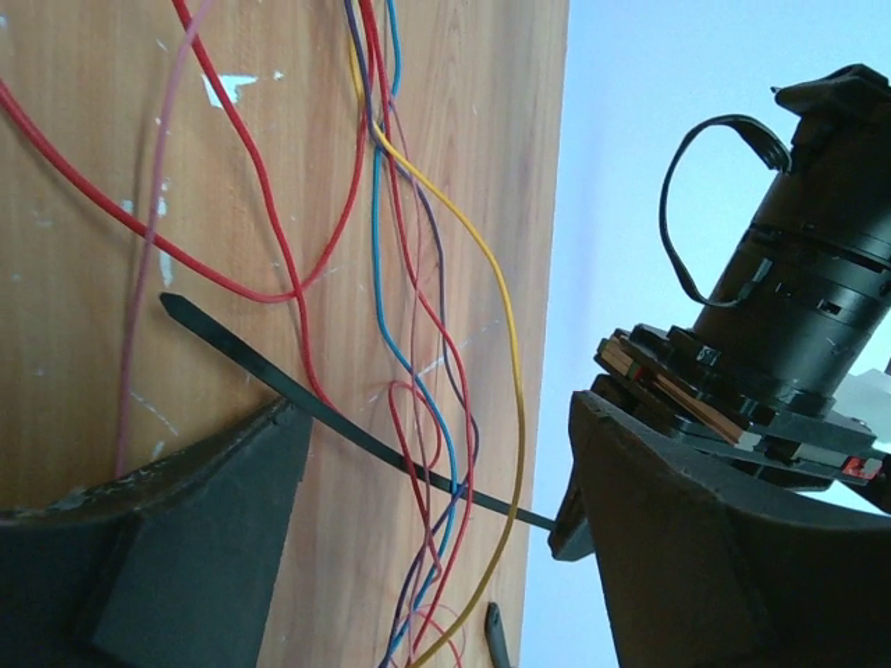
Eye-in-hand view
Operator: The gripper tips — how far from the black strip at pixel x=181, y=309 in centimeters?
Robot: 6.5 centimeters.
